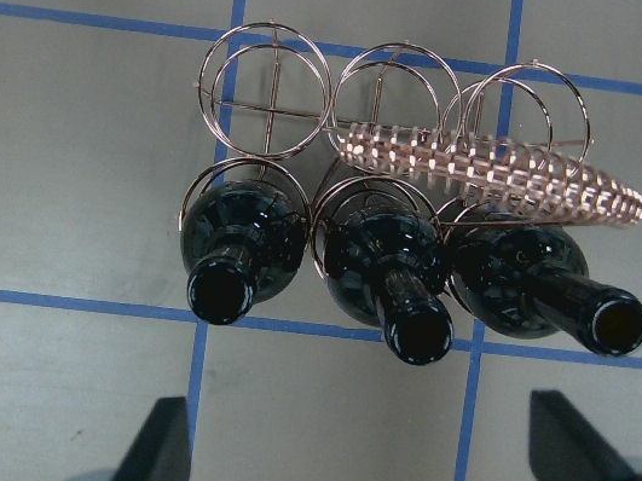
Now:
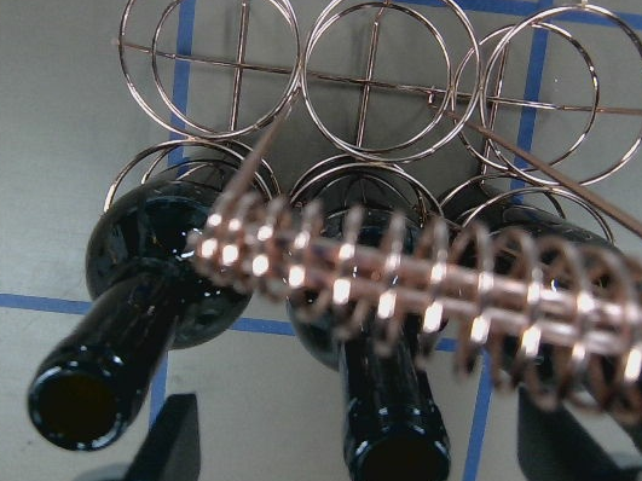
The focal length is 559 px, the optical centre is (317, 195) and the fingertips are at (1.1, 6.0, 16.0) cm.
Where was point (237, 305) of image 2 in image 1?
[286, 276]
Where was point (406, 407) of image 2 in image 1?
[423, 300]
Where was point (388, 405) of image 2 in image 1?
[410, 298]
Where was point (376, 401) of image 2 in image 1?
[401, 300]
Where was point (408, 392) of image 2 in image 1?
[423, 293]
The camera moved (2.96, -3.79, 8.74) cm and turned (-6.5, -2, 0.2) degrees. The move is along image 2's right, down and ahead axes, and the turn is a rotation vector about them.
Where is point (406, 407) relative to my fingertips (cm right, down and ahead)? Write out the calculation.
Match in image 1: (423, 300)
Lens distortion: small
Without the rotation = (423, 300) rotated by (6.5, 2, -0.2) degrees = (442, 236)
Disparity in y = 236 - 407 = -171 px
Pixels from centre = 236 - 195 = 41 px
Depth = (focal length · move down - pixels from centre · move ahead) / disparity = (559 · (-3.79) - 41 · 8.74) / (-171) = (-2118.61 - 358.34) / (-171) = -2476.95 / (-171) = 14.5 cm
Right of the camera = (x - centre x) · depth / focal length = (406 - 317) · 14.5 / 559 = 2.3 cm
Down from the camera = (y - centre y) · depth / focal length = (407 - 195) · 14.5 / 559 = 5.5 cm
Offset = (right, down, depth) - fingertips = (2.3, 5.5, 14.5) - (1.1, 6.0, 16.0) = (1.2, -0.5, -1.5) cm
Between the fingers? yes
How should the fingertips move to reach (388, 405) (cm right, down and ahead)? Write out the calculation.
Match in image 1: (410, 298)
Lens distortion: small
Without the rotation = (410, 298) rotated by (6.5, 2, -0.2) degrees = (429, 234)
Disparity in y = 234 - 405 = -171 px
Pixels from centre = 234 - 195 = 39 px
Depth = (focal length · move down - pixels from centre · move ahead) / disparity = (559 · (-3.79) - 39 · 8.74) / (-171) = (-2118.61 - 340.86) / (-171) = -2459.47 / (-171) = 14.4 cm
Right of the camera = (x - centre x) · depth / focal length = (388 - 317) · 14.4 / 559 = 1.8 cm
Down from the camera = (y - centre y) · depth / focal length = (405 - 195) · 14.4 / 559 = 5.4 cm
Offset = (right, down, depth) - fingertips = (1.8, 5.4, 14.4) - (1.1, 6.0, 16.0) = (0.7, -0.6, -1.6) cm
Between the fingers? yes
